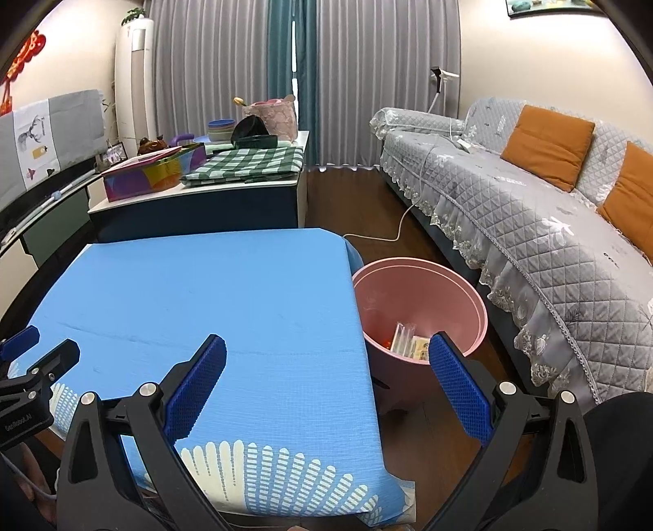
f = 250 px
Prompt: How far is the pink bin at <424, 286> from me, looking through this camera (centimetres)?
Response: Roughly 49.1 centimetres.

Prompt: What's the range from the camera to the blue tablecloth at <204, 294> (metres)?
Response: 0.350 metres.

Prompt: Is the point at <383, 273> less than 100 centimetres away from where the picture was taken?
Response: Yes.

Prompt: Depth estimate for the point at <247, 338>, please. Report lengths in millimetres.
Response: Somewhere near 290 millimetres.

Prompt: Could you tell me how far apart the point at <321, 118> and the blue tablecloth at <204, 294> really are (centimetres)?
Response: Best guess: 207.2 centimetres.

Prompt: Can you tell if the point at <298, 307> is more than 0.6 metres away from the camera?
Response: No.

